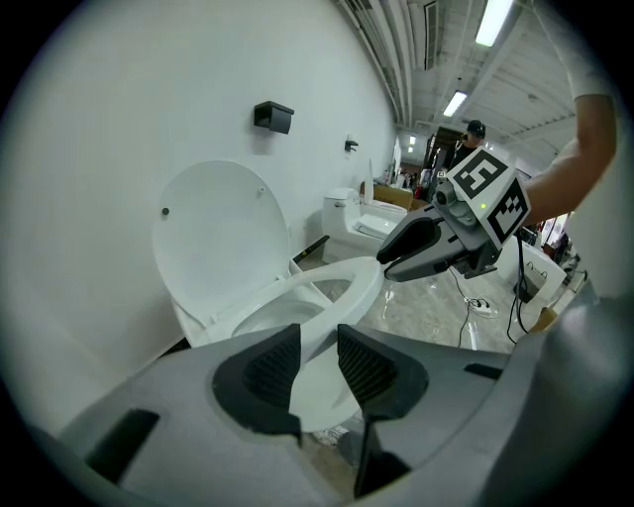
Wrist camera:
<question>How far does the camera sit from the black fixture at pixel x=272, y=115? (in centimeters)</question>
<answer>52.1</answer>
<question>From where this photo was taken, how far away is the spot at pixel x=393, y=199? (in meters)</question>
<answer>2.104</answer>
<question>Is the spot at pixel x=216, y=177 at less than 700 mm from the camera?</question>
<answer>Yes.</answer>
